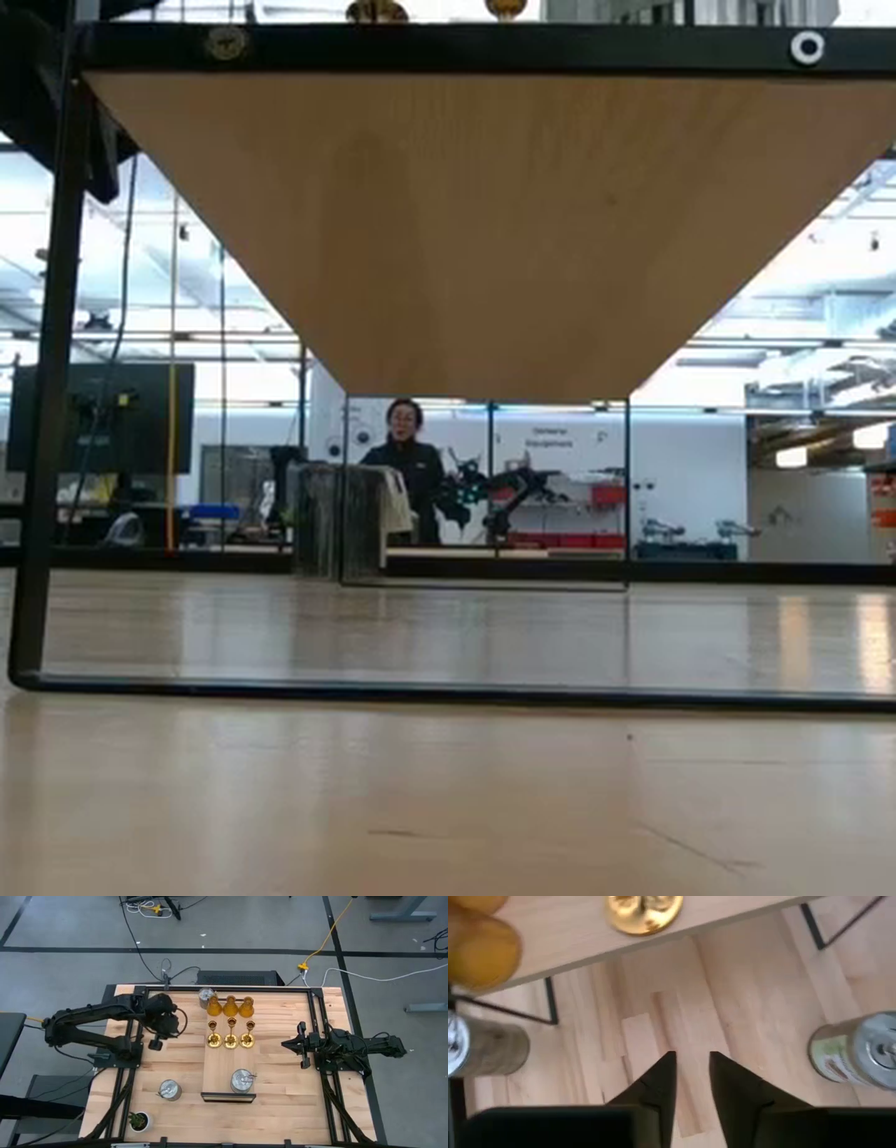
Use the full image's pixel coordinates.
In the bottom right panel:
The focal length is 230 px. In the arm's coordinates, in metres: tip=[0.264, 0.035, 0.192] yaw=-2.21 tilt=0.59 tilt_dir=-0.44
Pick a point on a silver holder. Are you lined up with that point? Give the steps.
Silver holder: at (861, 1057)
Spot straight below the gripper: (702, 1071)
Gap right in the picture ≈ 0.154 m
Gap up in the picture ≈ 0.010 m
Picture right, in the arm's axes = (cos(yaw), sin(yaw)) = (cos(-2.21), sin(-2.21)) = (-0.597, -0.803)
Picture up, in the arm's axes = (-sin(yaw), cos(yaw)) = (0.803, -0.597)
Move = gap right × picture right + gap up × picture up = 0.154 × (-0.597, -0.803) + 0.010 × (0.803, -0.597) = (-0.084, -0.130) m
Target = tip + move = (0.264, 0.035) + (-0.084, -0.130) = (0.180, -0.095) m
Distance to move = √((-0.084)² + (-0.130)²) = 0.155 m
Lined up (within 0.02 m)? 0.155 ≥ 0.02, so no
